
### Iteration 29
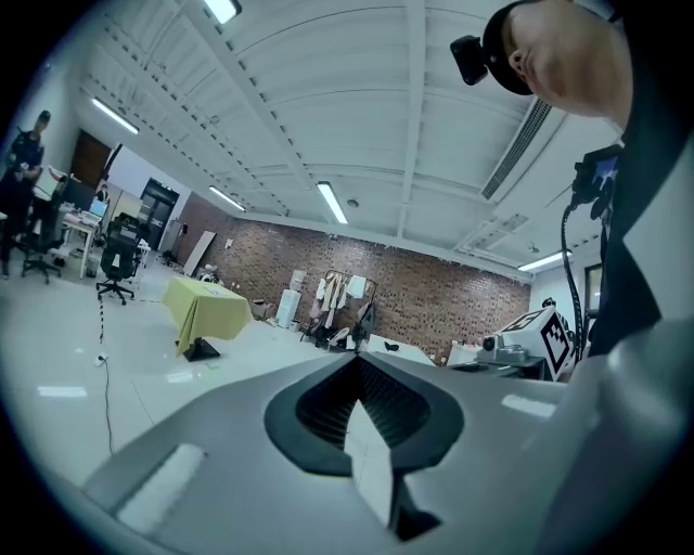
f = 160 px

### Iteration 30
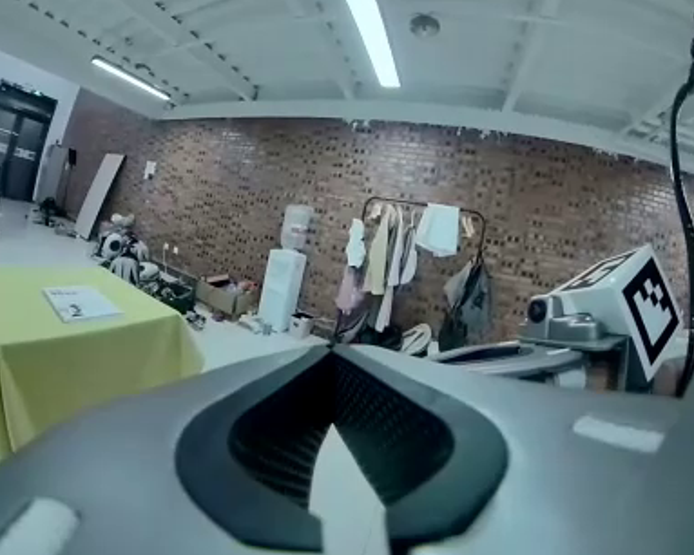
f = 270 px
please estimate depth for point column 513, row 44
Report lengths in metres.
Maybe 1.53 meters.
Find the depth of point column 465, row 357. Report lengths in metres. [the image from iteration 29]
Approximately 2.59 meters.
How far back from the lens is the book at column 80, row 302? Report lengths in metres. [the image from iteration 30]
The depth is 0.65 meters.
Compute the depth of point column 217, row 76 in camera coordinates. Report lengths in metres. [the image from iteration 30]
The depth is 2.50 meters.
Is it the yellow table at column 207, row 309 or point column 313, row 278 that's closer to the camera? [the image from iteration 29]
The yellow table at column 207, row 309 is closer to the camera.
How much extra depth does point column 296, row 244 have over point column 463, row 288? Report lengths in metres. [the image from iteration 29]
I'd say 0.96 meters.
